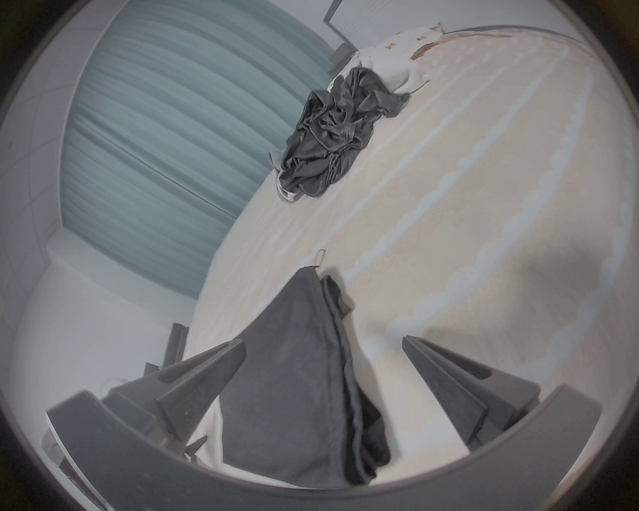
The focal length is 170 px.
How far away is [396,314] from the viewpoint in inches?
4.95

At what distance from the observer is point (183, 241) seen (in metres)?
1.643

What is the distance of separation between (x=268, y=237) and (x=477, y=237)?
42.8 cm

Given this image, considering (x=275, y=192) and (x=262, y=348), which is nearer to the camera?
(x=262, y=348)

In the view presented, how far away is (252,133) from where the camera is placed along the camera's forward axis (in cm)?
116.6

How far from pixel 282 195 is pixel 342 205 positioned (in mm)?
229

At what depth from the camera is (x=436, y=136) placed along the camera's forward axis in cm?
16.3

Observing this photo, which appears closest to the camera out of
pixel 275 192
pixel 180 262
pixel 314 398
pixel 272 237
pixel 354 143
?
pixel 314 398

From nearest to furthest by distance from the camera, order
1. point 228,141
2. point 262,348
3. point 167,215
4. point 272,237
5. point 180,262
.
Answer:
point 262,348, point 272,237, point 228,141, point 167,215, point 180,262

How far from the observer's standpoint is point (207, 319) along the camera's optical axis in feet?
2.040

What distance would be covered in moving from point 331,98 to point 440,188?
0.317 metres

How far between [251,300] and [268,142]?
1.407 m

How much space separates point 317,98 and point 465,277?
41.6 centimetres

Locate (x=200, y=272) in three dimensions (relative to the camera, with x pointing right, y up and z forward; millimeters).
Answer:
(-1554, -213, 1986)

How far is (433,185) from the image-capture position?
14.6cm

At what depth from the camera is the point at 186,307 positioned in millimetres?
2111

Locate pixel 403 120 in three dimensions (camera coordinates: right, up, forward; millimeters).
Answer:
(144, 232, 230)

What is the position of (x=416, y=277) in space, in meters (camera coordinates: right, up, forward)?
(0.078, -0.017, 0.126)

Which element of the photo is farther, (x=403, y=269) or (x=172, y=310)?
(x=172, y=310)

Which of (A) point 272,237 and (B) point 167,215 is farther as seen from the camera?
(B) point 167,215

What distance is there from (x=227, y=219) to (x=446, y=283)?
1.873 meters

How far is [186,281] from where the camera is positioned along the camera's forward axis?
79.83 inches

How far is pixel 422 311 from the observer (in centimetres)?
11.1
